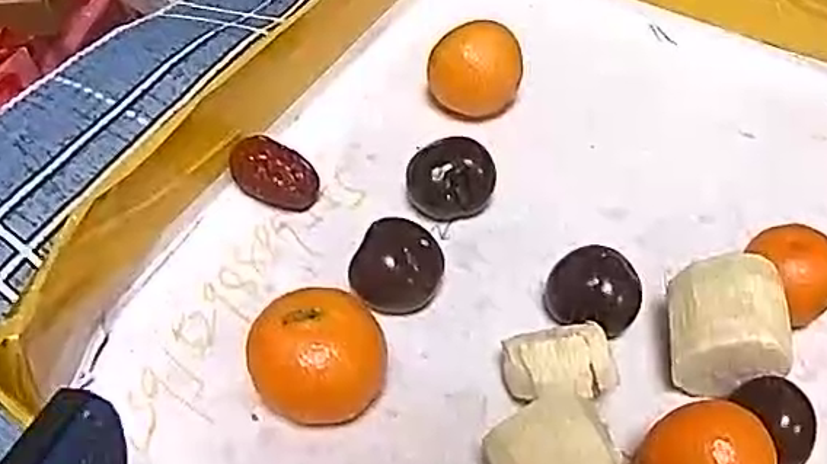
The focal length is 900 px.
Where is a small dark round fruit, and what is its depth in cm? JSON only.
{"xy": [594, 288], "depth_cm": 25.5}
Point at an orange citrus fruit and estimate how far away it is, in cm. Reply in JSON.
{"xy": [319, 354], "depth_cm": 21.4}
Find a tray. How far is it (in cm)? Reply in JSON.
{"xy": [699, 98], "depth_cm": 37.1}
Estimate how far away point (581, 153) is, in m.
0.33
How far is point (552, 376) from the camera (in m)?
0.23
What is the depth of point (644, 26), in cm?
41.0
